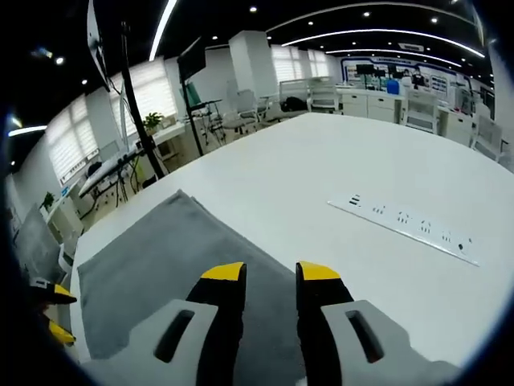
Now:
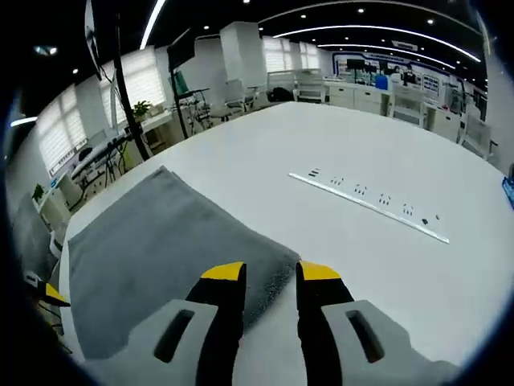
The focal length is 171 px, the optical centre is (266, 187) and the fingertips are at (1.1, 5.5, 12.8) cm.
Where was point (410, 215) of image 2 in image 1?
[446, 241]
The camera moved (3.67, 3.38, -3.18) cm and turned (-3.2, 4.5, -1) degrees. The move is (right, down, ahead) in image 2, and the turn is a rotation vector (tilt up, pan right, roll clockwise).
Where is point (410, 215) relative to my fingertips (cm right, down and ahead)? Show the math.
Same point in image 1: (446, 241)
Lens distortion: too large to triangulate
Estimated depth ≈ 17.6 cm
Right of the camera ≈ 20.8 cm
Down from the camera ≈ 4.1 cm
Offset = (right, down, depth) - fingertips = (20.8, 4.1, 17.6) - (1.1, 5.5, 12.8) = (19.7, -1.4, 4.8) cm
Would the fingertips close on that exact spot? no
